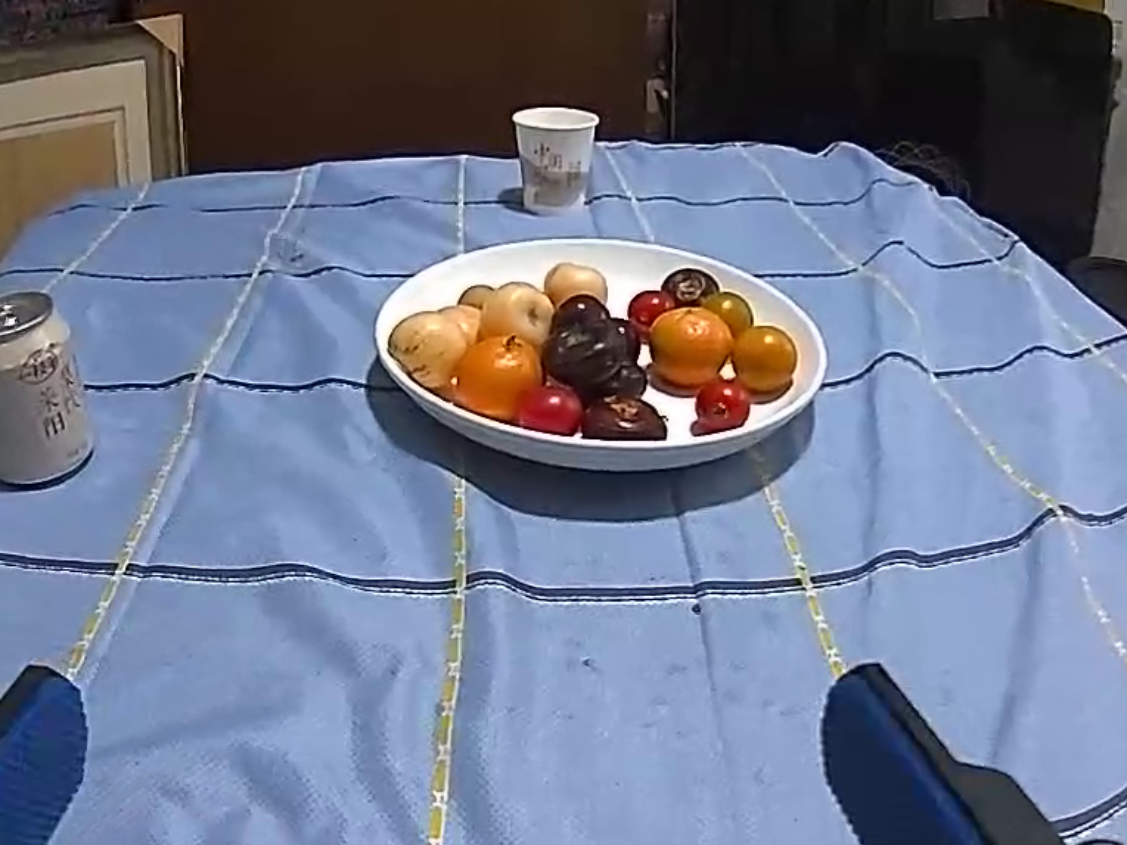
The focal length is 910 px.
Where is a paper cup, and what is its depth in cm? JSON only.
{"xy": [550, 134], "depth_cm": 72.6}
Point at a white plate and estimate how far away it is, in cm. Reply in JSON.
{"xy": [632, 267], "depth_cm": 61.0}
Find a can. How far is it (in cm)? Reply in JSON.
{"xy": [18, 367], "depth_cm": 41.8}
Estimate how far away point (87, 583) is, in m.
0.39
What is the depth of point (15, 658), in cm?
34.5
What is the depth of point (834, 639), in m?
0.35
